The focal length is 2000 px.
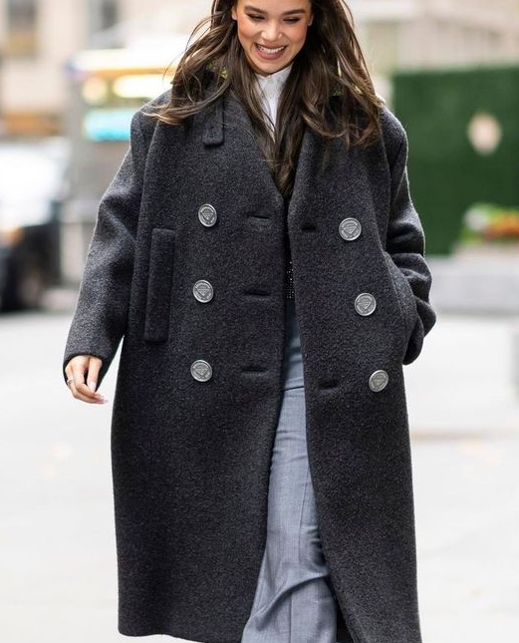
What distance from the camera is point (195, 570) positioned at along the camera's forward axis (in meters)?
3.93

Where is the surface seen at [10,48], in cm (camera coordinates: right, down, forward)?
(-678, -743, 5484)

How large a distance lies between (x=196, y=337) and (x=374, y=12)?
4095cm

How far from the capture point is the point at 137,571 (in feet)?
13.1

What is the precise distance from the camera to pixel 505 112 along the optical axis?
25568mm

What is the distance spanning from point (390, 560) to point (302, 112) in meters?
0.89

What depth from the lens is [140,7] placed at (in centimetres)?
4990

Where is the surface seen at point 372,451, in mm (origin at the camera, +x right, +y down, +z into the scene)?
(219, 252, 3887)

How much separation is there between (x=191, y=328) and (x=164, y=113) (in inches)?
16.8

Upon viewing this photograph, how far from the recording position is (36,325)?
2099 cm

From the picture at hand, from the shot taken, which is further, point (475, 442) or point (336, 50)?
point (475, 442)

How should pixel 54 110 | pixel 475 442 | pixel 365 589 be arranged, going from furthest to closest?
pixel 54 110 > pixel 475 442 > pixel 365 589

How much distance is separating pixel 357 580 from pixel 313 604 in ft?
0.33

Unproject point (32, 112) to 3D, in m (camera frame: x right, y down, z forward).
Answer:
(-6.25, -5.76, 55.42)

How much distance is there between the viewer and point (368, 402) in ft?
12.7

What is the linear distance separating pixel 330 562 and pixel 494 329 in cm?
1621

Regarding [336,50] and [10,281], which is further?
[10,281]

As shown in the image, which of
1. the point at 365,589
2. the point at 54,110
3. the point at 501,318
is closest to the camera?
the point at 365,589

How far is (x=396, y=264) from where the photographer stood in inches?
157

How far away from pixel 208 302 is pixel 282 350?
6.7 inches

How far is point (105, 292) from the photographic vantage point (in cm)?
392

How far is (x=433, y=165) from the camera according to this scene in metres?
26.1

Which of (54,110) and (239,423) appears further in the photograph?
(54,110)
